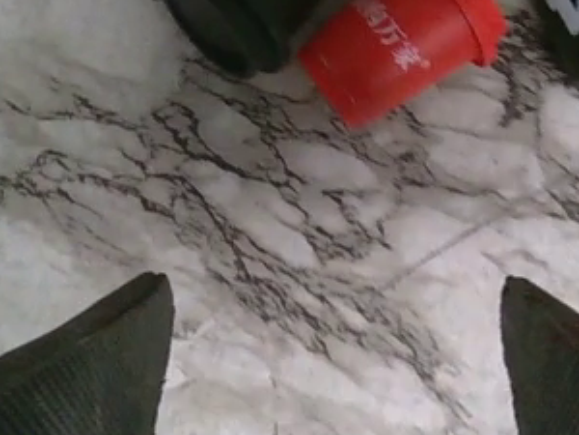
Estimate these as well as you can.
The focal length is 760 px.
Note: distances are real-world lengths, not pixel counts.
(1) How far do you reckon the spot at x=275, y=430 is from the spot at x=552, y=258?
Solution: 0.088 metres
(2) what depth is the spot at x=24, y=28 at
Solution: 0.186 metres
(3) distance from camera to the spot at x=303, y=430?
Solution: 0.200 metres
